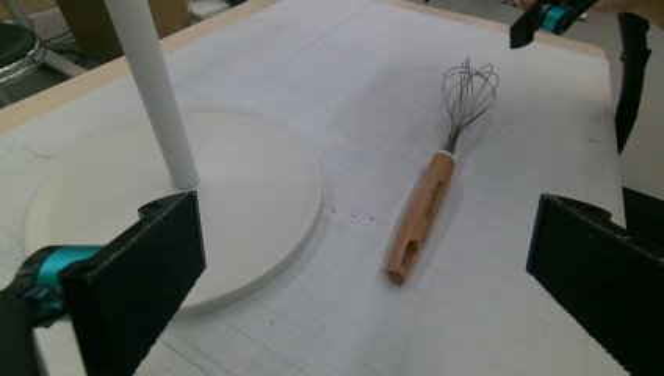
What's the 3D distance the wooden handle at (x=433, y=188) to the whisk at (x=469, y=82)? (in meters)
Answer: Close to 0.234 m.
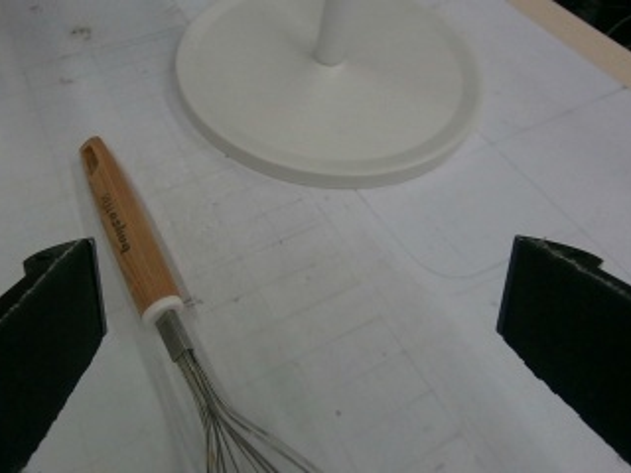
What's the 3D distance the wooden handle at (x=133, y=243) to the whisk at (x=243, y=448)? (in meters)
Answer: Close to 0.101 m.
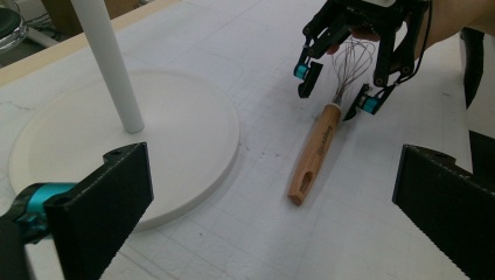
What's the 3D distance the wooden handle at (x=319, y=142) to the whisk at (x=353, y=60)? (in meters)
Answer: Close to 0.218 m.
